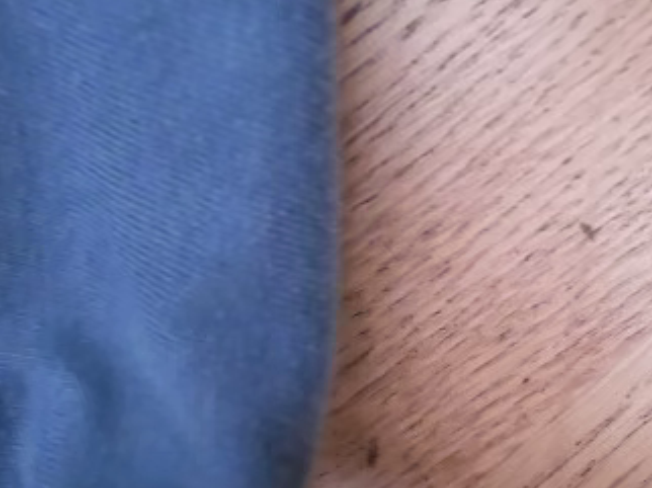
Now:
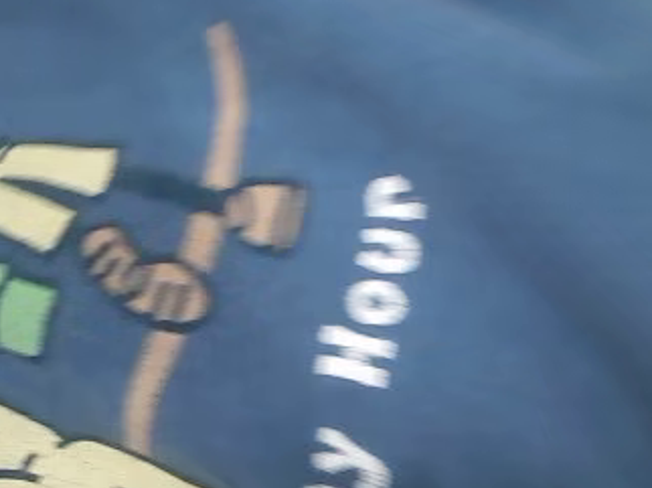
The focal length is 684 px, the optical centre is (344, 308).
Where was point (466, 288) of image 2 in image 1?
out of view
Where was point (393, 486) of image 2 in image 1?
moved
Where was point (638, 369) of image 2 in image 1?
out of view
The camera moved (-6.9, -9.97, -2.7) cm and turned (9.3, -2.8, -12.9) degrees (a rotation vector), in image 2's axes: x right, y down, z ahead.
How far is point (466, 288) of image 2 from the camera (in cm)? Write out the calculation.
In image 1: out of view, so can't triangulate
Estimated depth ≈ 11.1 cm
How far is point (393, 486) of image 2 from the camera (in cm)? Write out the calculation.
In image 1: it moved, so can't triangulate
Estimated depth ≈ 10.8 cm
